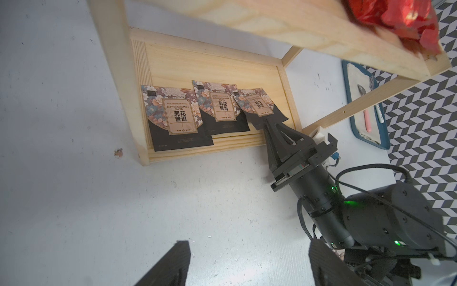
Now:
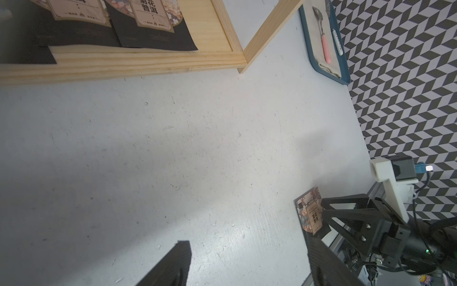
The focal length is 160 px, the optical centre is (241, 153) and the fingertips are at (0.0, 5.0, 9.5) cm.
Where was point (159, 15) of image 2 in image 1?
[265, 107]
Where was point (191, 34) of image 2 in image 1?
[280, 110]
